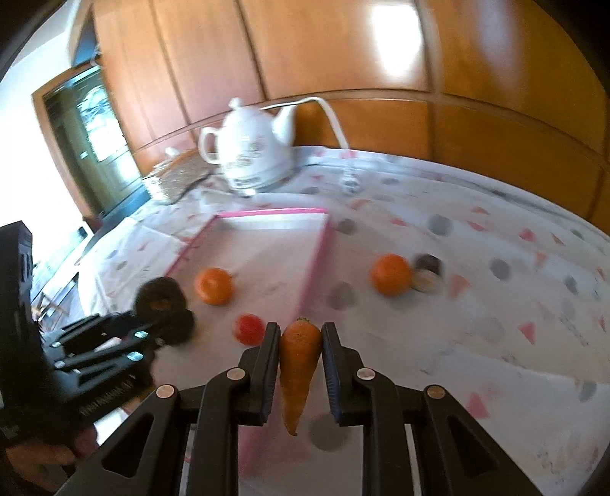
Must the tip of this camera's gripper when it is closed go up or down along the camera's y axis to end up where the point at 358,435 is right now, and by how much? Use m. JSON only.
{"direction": "down", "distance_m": 0.085}

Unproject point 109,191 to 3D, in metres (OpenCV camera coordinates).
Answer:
(-3.159, -1.243, 2.789)

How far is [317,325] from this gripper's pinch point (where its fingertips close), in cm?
8.1

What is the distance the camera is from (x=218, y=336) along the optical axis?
217mm

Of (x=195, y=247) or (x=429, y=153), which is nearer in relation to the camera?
(x=195, y=247)

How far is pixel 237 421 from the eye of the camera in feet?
0.204

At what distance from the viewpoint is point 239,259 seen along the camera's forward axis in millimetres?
296

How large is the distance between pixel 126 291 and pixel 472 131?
65.1cm

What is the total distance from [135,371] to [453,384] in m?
0.216

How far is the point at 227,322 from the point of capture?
228 mm

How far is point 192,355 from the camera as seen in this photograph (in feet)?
0.675

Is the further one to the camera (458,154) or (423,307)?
(458,154)

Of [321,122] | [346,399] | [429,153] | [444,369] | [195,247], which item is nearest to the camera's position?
[346,399]

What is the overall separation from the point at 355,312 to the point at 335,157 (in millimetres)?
344

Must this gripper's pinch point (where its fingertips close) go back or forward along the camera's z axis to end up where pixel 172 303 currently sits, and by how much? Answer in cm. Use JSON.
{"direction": "forward", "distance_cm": 2.9}

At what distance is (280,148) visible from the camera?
0.402 metres

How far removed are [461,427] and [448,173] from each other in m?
0.423

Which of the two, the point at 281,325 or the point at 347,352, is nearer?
the point at 347,352

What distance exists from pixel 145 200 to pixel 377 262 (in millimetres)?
815

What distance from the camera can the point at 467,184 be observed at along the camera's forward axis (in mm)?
323

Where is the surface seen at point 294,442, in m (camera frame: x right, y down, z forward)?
(-0.004, 0.130, 0.138)

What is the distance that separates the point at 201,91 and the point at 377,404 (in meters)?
0.803

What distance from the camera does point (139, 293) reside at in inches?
5.93

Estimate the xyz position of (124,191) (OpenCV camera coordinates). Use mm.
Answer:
(-2975, -1275, 3028)

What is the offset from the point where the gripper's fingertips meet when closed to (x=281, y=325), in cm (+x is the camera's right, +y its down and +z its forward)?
(-1.8, 1.8, 8.4)

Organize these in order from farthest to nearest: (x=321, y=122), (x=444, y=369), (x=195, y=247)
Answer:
(x=321, y=122) → (x=195, y=247) → (x=444, y=369)

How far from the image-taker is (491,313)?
0.573 ft
